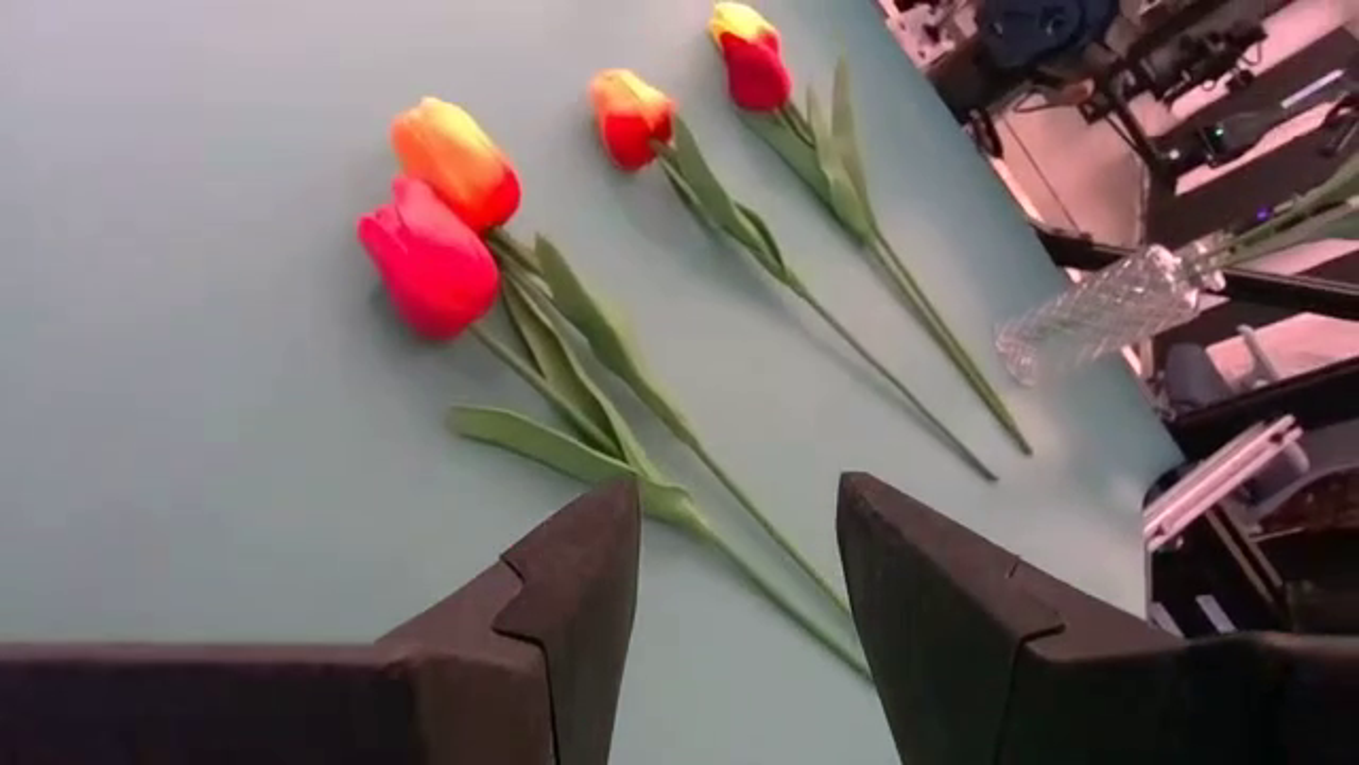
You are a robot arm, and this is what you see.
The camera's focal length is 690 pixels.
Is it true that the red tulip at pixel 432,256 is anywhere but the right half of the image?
Yes.
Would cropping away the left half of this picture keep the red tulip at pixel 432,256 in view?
No.
